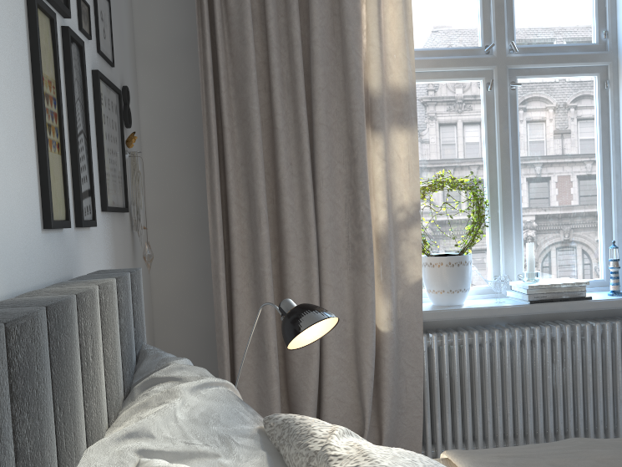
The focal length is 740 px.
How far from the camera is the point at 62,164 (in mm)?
1761

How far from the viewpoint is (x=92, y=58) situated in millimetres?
2221

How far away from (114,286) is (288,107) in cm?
151

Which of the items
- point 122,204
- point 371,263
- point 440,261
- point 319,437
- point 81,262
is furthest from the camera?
point 440,261

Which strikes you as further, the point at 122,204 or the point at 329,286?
the point at 329,286

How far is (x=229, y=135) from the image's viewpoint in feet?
9.24

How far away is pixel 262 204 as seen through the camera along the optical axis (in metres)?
2.78

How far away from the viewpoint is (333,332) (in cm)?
283

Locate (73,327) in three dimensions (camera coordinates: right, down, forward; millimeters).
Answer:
(-375, 150, 1178)

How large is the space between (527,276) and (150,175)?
162 centimetres

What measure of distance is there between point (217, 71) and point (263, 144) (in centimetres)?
33

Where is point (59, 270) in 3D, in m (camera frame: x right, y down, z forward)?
(-0.58, 0.09, 1.72)

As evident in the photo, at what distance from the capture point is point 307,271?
2830 mm

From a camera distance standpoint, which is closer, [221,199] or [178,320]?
[221,199]

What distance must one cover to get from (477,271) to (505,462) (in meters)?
1.69

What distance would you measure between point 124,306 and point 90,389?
1.19 ft

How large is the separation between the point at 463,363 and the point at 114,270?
1.70 metres

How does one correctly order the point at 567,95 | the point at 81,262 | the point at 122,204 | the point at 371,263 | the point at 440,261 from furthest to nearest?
the point at 567,95 → the point at 440,261 → the point at 371,263 → the point at 122,204 → the point at 81,262

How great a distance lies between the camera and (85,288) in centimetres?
130

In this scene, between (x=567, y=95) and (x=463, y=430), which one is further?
(x=567, y=95)

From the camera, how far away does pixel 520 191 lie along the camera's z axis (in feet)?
10.7

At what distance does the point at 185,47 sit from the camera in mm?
3051

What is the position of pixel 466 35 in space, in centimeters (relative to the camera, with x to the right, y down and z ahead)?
(68, -86, 325)
